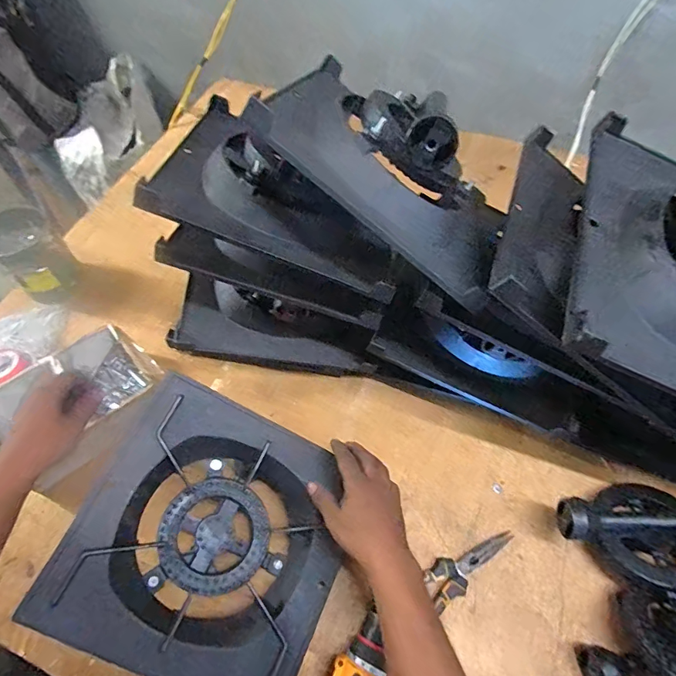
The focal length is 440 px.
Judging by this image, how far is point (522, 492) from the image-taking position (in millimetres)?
608

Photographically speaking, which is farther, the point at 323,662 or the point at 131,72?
the point at 131,72

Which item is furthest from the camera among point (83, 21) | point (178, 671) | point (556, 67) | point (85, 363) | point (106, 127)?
point (106, 127)

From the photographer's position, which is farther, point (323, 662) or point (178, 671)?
point (323, 662)

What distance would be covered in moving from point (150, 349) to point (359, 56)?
803 mm

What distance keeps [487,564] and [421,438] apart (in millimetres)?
187

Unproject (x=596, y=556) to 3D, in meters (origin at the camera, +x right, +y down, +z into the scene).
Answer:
(0.330, 0.280, 0.559)

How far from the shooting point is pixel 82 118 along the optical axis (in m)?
1.300

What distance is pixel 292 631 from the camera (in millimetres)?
486

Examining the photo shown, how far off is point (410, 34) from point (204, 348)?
0.828m

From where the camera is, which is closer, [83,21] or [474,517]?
[474,517]

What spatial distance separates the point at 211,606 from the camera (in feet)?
1.718

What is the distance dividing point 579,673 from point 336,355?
49.2 centimetres

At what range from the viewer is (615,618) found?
1.681ft

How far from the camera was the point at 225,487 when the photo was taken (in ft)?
1.785

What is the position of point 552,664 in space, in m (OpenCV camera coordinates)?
(0.251, 0.385, 0.503)

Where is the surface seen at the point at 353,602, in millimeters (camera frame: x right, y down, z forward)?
(20, 334, 537)

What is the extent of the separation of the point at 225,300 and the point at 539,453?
515 mm

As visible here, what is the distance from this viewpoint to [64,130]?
4.195 ft

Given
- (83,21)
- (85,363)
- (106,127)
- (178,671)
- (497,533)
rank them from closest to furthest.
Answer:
1. (178,671)
2. (497,533)
3. (85,363)
4. (83,21)
5. (106,127)

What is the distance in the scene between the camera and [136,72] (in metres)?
1.206

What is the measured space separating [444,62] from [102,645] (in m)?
1.159

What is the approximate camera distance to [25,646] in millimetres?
509
